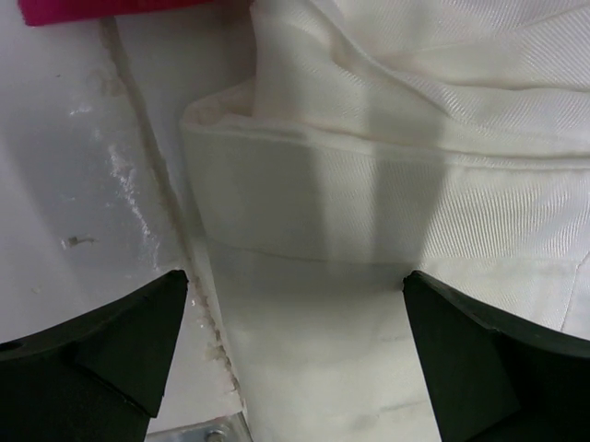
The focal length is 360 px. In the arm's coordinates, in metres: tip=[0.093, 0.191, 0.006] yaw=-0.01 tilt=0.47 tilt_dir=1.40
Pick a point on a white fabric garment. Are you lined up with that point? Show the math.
White fabric garment: at (404, 135)
Spot straight below the gripper: (294, 278)
Offset right in the picture ~ 0.036 m
Offset up in the picture ~ 0.058 m
Picture right, in the arm's axes = (cos(yaw), sin(yaw)) = (cos(-0.01), sin(-0.01)) = (1.000, -0.010)
Picture up, in the arm's axes = (-sin(yaw), cos(yaw)) = (0.010, 1.000)
Move = offset right * picture right + offset up * picture up = 0.036 * (1.000, -0.010) + 0.058 * (0.010, 1.000) = (0.037, 0.058) m
New position = tip + move = (0.093, 0.191) + (0.037, 0.058) = (0.130, 0.249) m
Length of the move = sqrt(0.037**2 + 0.058**2) = 0.069 m
Lined up (within 0.02 m)? 0.069 >= 0.02, so no
